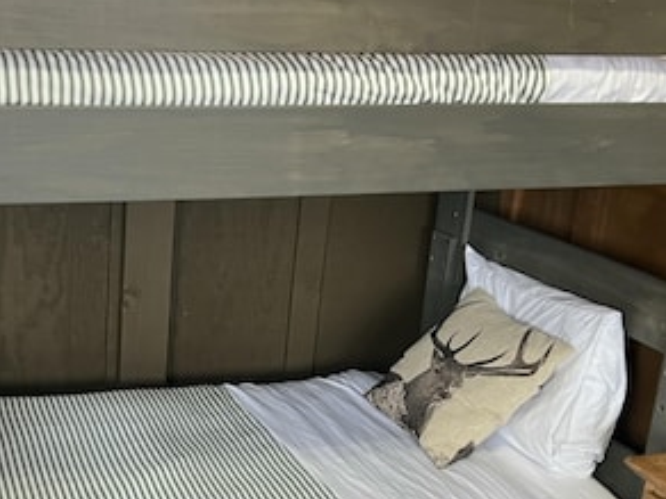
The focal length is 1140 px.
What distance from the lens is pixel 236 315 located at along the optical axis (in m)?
2.99

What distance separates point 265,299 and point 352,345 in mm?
304

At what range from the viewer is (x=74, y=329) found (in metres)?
2.79

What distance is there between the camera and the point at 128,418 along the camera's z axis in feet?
8.46

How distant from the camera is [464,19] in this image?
1.93 meters

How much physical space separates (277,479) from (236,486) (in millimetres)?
100

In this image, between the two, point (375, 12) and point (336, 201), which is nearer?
point (375, 12)

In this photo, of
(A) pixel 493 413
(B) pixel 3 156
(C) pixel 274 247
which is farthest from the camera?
(C) pixel 274 247

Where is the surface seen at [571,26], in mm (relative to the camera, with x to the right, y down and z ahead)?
(392, -369, 2020)

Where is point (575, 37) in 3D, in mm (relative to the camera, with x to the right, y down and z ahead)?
(401, -352, 2027)

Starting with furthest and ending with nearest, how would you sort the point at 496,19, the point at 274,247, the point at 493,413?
the point at 274,247 > the point at 493,413 > the point at 496,19

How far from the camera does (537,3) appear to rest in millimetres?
1981

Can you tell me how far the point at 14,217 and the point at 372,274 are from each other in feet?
3.24

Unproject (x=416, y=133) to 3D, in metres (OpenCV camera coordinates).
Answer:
(0.13, -0.19, 1.94)

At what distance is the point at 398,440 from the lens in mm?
2603

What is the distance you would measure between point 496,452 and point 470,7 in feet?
3.50

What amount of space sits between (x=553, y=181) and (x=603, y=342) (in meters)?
0.59

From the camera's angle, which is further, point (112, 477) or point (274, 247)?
point (274, 247)

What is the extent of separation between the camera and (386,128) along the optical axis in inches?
75.4

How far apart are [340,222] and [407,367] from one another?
465mm

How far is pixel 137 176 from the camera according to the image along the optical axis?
1.74 meters

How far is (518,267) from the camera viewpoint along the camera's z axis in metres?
2.91

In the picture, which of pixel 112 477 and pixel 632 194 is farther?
pixel 632 194
